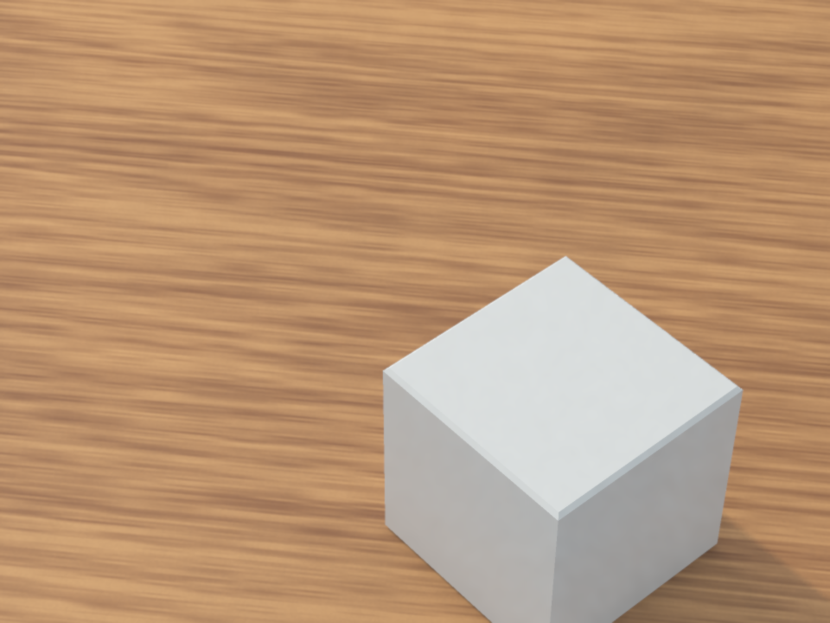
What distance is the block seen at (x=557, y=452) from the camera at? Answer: The camera is separated from the block seen at (x=557, y=452) by 0.406 m.
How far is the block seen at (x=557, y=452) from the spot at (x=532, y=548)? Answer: As the crow flies, the block seen at (x=557, y=452) to the spot at (x=532, y=548) is 0.020 m.
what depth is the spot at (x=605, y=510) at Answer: Along the camera's viewing axis, the spot at (x=605, y=510) is 0.407 m out.
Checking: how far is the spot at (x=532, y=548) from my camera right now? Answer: The estimated depth of the spot at (x=532, y=548) from the camera is 0.409 m.
